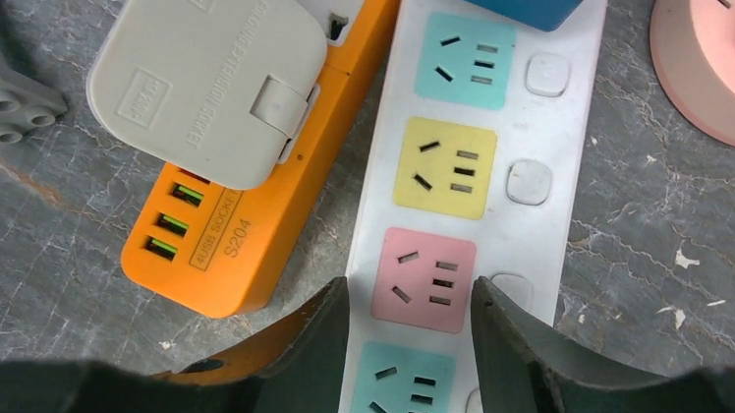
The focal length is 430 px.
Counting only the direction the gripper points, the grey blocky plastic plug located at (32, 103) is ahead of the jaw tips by 7 cm.
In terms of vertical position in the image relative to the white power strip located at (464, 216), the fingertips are further down.
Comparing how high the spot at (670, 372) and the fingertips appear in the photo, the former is lower.
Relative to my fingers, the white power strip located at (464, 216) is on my right.
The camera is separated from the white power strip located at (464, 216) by 15 cm.
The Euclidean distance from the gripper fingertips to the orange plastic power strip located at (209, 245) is 7 cm.
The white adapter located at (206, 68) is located 9 cm from the end effector's fingertips.
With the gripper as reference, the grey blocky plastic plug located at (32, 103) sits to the left.
